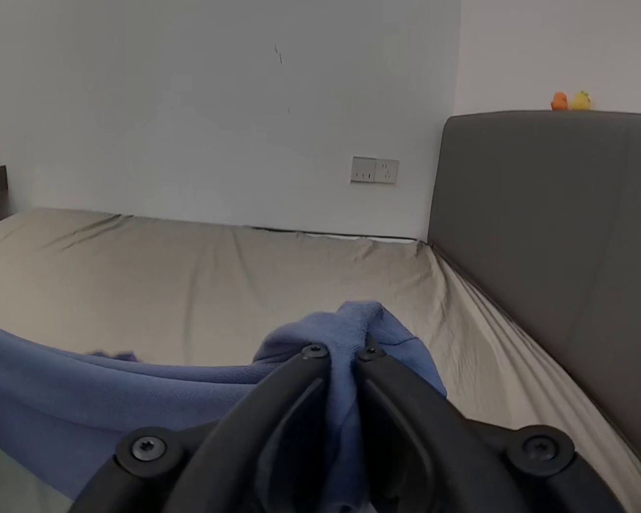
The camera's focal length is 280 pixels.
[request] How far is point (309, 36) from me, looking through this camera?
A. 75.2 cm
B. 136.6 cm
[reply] A
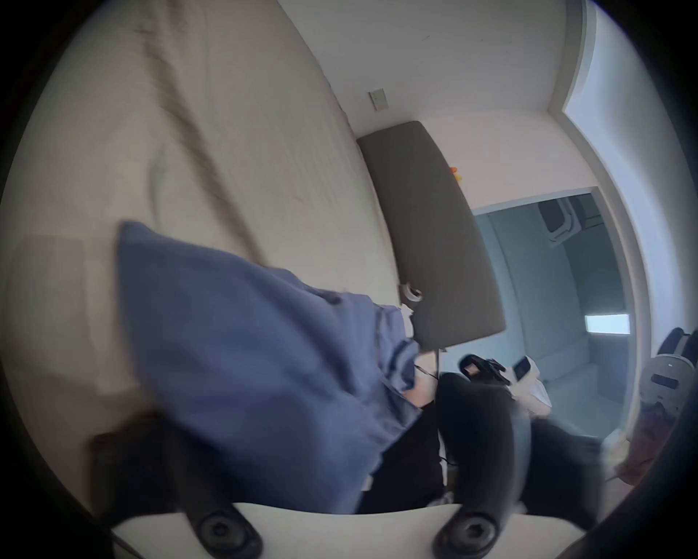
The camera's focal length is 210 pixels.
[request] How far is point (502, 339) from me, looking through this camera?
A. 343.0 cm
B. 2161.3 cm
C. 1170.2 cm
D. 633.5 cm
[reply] A
